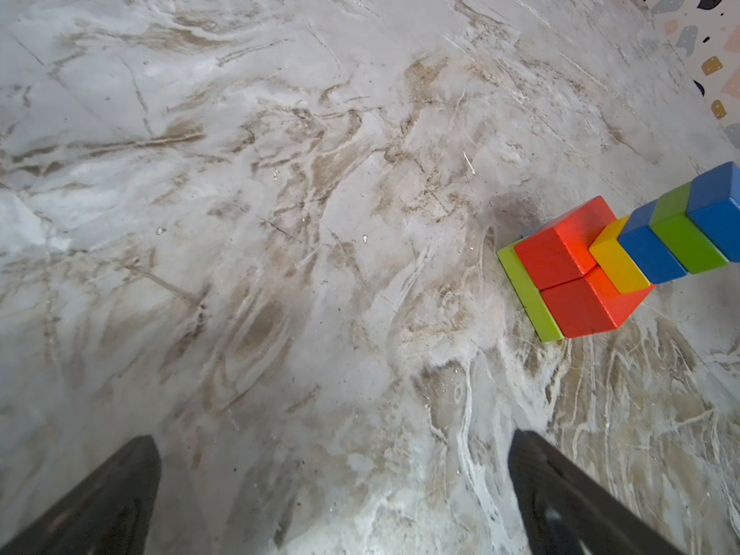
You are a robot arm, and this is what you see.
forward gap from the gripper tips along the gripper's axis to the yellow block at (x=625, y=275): 4.0 inches.
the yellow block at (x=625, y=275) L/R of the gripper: Right.
